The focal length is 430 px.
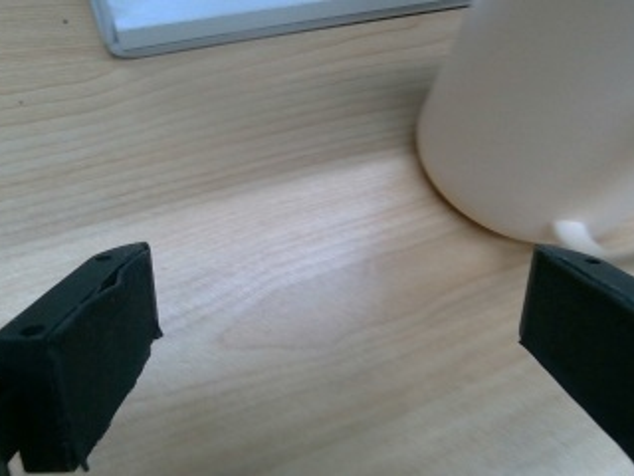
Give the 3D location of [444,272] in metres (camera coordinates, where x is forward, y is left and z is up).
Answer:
(0.151, -0.044, -0.012)

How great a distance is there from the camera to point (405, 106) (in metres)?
0.195

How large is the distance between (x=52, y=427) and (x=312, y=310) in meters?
0.085

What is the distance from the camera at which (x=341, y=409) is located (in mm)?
122

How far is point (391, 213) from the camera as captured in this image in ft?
0.530

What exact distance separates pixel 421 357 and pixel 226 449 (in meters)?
0.063

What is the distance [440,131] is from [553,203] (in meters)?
0.044

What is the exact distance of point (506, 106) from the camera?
13.0cm

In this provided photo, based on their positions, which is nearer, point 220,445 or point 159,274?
point 220,445

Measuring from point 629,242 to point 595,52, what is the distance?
95mm

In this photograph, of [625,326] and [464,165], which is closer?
[625,326]

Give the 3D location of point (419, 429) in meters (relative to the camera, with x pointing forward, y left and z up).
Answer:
(0.122, -0.029, -0.054)

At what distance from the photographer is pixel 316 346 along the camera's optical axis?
0.131 meters

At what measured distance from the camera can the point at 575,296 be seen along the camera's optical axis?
3.06 inches

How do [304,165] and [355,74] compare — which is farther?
[355,74]

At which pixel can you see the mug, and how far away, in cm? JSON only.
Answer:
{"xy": [591, 110], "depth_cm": 11.5}

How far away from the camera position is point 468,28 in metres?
0.138

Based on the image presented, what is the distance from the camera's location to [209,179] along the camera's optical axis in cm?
15.8
